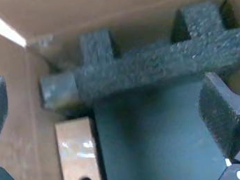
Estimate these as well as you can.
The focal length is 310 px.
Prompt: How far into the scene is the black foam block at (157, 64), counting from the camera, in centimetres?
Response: Depth: 30.9 cm.

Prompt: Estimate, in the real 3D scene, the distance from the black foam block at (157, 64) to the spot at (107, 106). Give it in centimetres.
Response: Close to 9.9 cm.

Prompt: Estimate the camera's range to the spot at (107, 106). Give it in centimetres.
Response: It's about 37.9 cm away.

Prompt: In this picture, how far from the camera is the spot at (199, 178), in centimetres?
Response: I'd say 37.1 cm.

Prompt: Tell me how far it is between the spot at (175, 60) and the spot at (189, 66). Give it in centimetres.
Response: It comes to 1.5 cm.

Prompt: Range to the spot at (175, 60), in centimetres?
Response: I'd estimate 30.8 cm.

